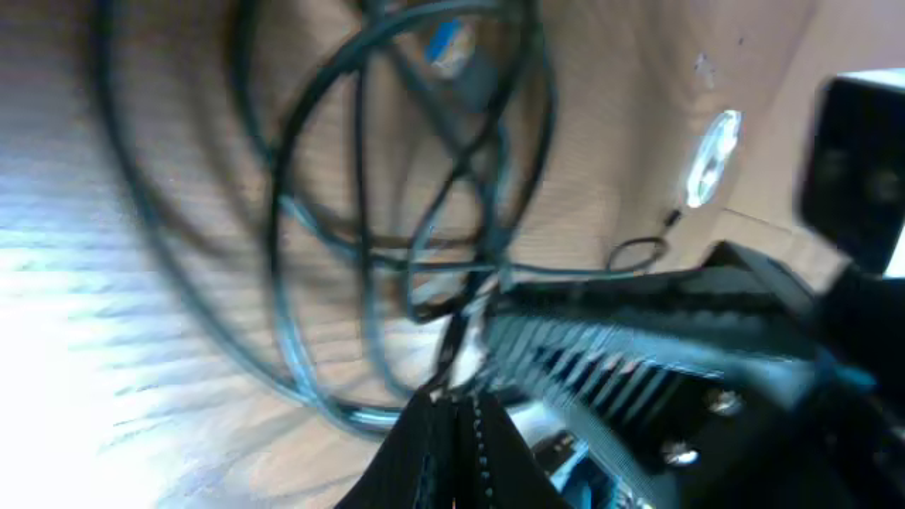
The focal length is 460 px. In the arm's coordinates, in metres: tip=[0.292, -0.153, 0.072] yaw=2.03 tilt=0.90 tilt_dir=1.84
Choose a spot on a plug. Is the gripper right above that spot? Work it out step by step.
Plug: pixel (450, 47)
Spot straight below the gripper: (242, 269)
Offset right in the picture ≈ 0.092 m
Offset up in the picture ≈ 0.050 m
Picture right, in the arm's axes = (cos(yaw), sin(yaw)) = (cos(2.03), sin(2.03)) = (-0.443, 0.896)
Picture up, in the arm's axes = (-sin(yaw), cos(yaw)) = (-0.896, -0.443)
Move = offset right × picture right + offset up × picture up = 0.092 × (-0.443, 0.896) + 0.050 × (-0.896, -0.443) = (-0.086, 0.060) m
Target = tip + move = (0.292, -0.153) + (-0.086, 0.060) = (0.206, -0.093) m
Length of the move = √((-0.086)² + 0.060²) = 0.105 m
Lined up (within 0.02 m)? 0.105 ≥ 0.02, so no
